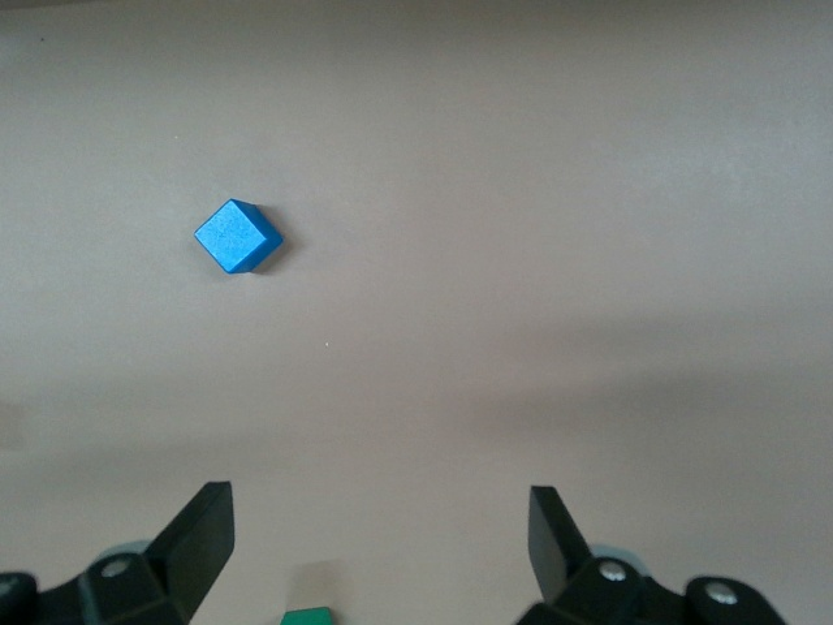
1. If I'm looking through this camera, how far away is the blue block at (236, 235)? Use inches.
Maybe 17.4 inches.
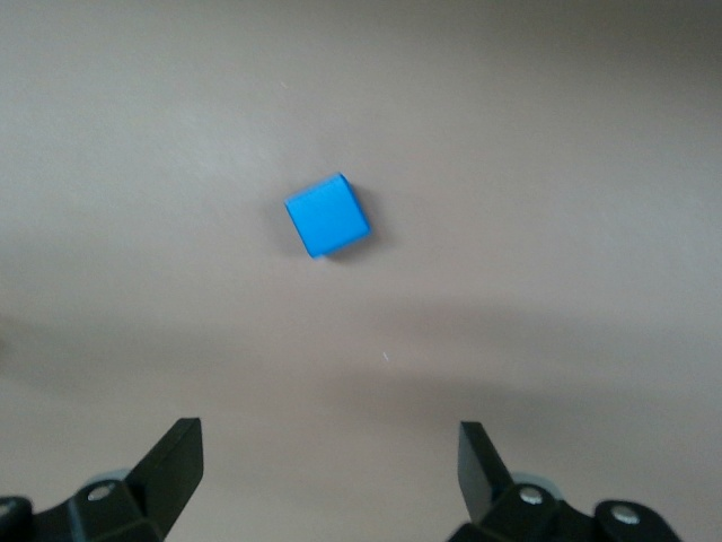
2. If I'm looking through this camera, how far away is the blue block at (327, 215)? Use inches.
Maybe 12.7 inches.
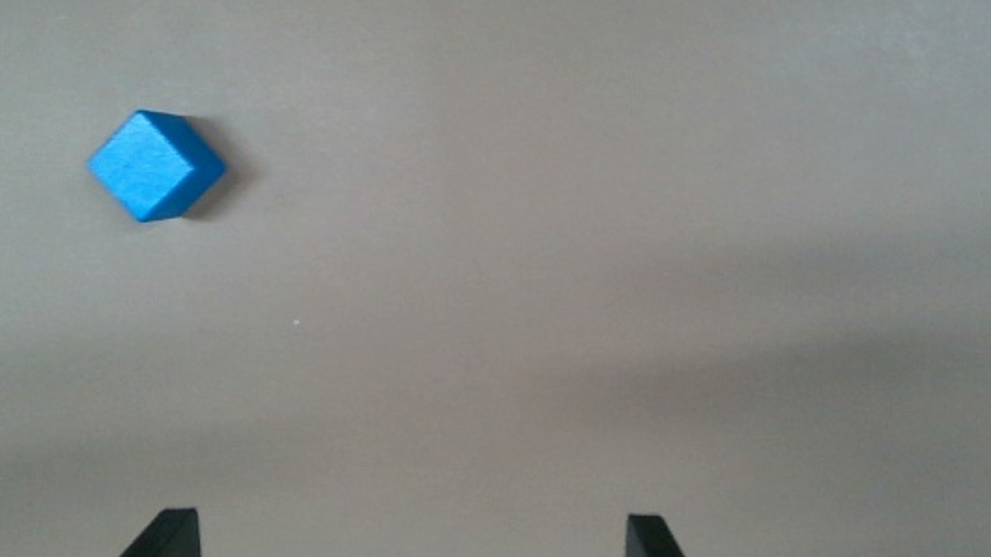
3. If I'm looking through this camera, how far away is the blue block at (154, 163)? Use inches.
Maybe 16.6 inches.
